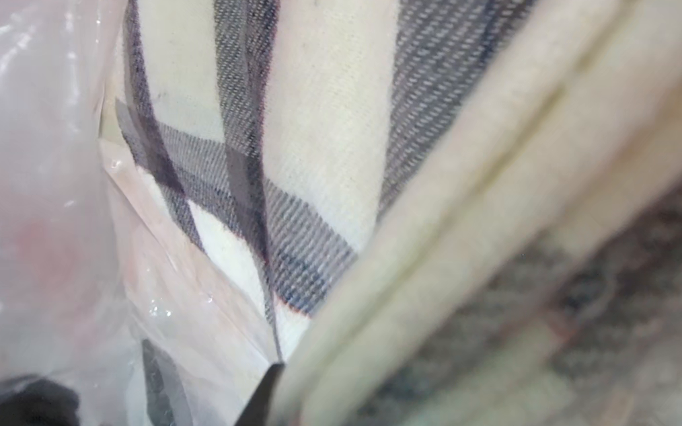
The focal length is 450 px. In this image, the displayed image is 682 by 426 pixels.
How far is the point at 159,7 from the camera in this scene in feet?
0.636

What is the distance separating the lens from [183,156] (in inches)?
8.29

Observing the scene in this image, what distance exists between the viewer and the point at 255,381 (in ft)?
0.782

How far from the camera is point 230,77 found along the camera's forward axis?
16.2 centimetres

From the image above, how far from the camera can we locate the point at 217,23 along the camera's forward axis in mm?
158

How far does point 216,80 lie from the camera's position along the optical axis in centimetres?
17.0

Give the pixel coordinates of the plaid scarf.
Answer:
(337, 56)

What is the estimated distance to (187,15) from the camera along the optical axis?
17.4cm

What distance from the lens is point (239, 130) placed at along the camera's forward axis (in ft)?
0.552
